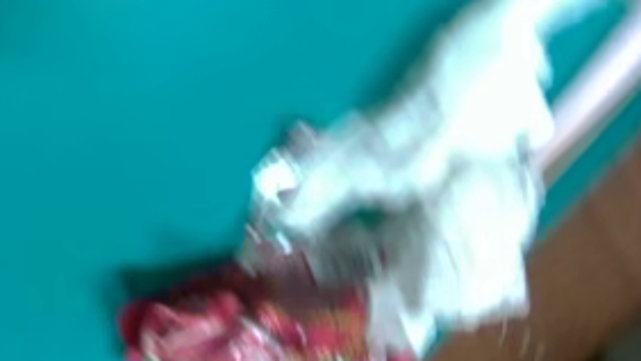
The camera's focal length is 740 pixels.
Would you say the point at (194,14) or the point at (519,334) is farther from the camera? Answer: The point at (519,334)
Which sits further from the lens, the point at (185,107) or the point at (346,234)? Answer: The point at (346,234)
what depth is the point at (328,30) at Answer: About 29.3 centimeters
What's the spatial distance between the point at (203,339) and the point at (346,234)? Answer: About 7.9 centimeters
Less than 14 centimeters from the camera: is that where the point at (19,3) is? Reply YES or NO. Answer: NO
